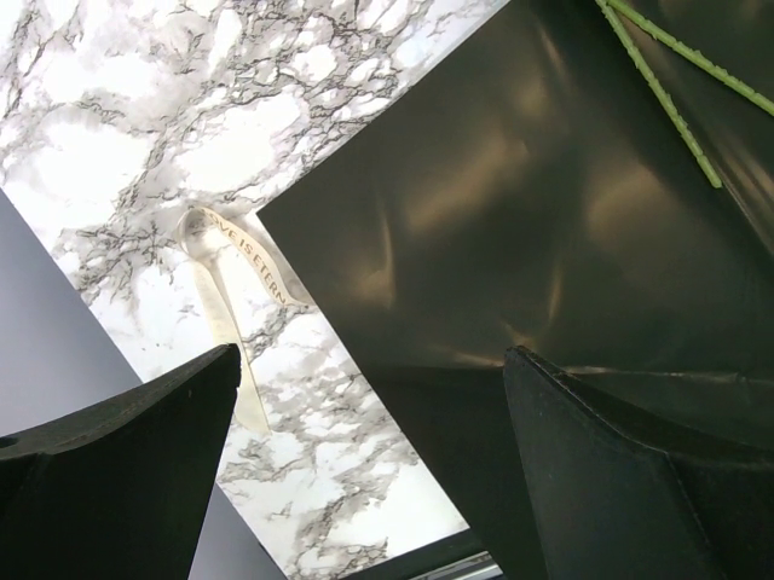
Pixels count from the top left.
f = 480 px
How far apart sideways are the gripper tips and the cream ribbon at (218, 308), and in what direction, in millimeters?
Maybe 134 mm left.
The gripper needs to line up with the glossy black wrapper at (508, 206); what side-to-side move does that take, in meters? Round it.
0.08 m right.
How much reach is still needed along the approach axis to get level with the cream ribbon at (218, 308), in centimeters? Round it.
Still 16 cm.
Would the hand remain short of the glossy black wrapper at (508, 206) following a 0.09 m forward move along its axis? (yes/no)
yes
